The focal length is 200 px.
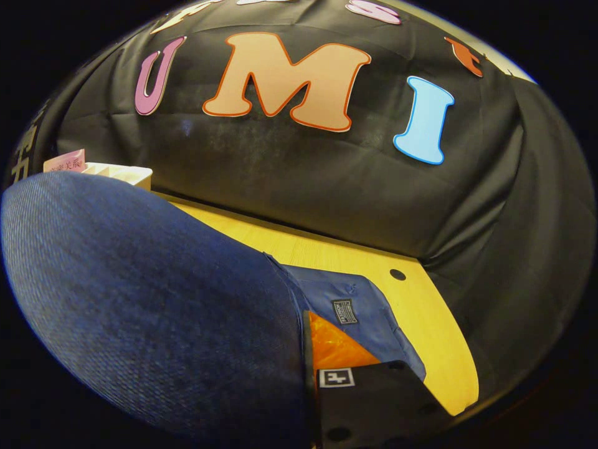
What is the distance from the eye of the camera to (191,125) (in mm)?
400

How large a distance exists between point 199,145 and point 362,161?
421 mm

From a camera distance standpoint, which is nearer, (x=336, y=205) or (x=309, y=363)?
(x=309, y=363)

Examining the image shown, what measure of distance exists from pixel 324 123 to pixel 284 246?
0.355 meters

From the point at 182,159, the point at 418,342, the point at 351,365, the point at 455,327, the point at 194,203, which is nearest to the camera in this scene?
the point at 351,365

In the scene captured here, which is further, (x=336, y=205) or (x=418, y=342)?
(x=336, y=205)

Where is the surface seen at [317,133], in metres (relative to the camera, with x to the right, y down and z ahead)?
(0.043, -0.242, 0.428)

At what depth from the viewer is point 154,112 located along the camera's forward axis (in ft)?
1.186

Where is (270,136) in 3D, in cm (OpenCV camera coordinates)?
(-6.8, -23.4, 43.0)

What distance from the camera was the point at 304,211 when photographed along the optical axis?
0.534 meters

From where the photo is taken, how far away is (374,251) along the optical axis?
1.964 feet

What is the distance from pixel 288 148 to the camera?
44.7cm

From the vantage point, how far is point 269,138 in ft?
1.415

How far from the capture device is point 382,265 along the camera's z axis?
0.531 metres

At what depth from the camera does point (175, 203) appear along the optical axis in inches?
20.83

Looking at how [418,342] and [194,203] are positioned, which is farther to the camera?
[194,203]

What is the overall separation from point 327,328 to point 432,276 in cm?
73.2

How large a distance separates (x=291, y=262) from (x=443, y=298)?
66.9 centimetres

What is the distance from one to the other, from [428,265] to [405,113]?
0.592m

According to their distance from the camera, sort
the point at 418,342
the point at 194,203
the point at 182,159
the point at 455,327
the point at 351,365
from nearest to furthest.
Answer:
the point at 351,365
the point at 418,342
the point at 455,327
the point at 182,159
the point at 194,203

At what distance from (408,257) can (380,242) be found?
6.24 inches

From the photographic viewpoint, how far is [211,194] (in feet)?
1.698

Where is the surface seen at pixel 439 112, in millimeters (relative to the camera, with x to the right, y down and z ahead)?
(393, -363, 373)
